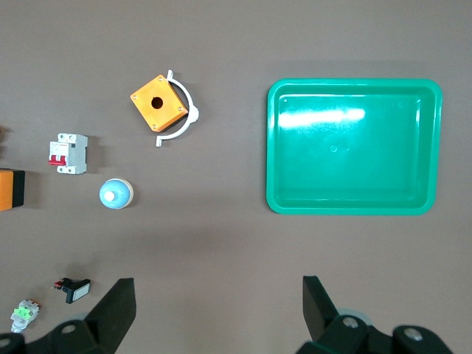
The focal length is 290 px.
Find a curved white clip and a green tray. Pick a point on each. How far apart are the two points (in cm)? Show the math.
Curved white clip: at (192, 117), depth ≈ 56.2 cm
Green tray: at (352, 143), depth ≈ 57.5 cm
Difference in the image plane ≈ 32.5 cm
Depth difference = 57.5 - 56.2 = 1.3 cm
Total distance = sqrt(difference in the image plane^2 + depth difference^2) = sqrt(32.5^2 + 1.3^2) = 32.5 cm
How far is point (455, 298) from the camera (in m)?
0.603
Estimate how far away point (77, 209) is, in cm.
60.7
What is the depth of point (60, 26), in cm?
56.7
